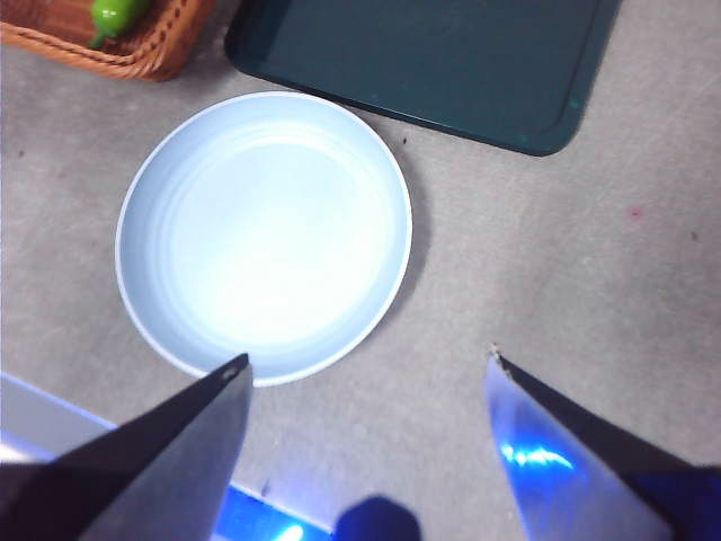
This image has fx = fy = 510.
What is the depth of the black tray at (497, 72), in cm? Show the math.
True size ≈ 23.6 cm
Edges: (261, 77), (593, 77)
Size in pixels = 593 - 261 = 332 px
Distance = focal length × true size / size in pixels = 510 × 23.6 / 332 = 36.3 cm
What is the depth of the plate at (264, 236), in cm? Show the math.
True size ≈ 19.5 cm
Edges: (121, 213), (406, 261)
Size in pixels = √((406 - 121)² + (261 - 213)²) = 289 px
Distance = focal length × true size / size in pixels = 510 × 19.5 / 289 = 34.4 cm
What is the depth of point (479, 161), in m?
0.350
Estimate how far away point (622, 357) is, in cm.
31.0
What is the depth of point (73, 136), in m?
0.396
